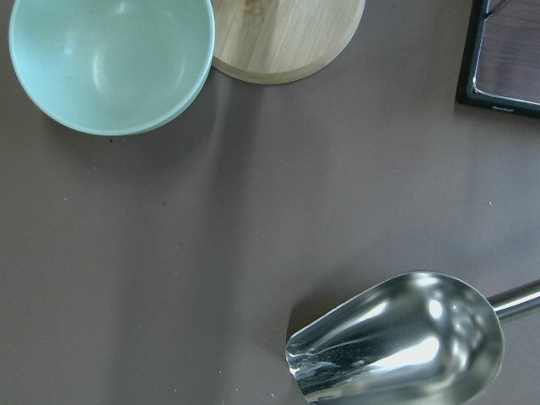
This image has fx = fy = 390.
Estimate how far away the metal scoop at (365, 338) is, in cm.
25.9
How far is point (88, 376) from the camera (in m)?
0.30
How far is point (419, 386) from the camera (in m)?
0.28
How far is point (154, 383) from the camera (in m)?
0.30
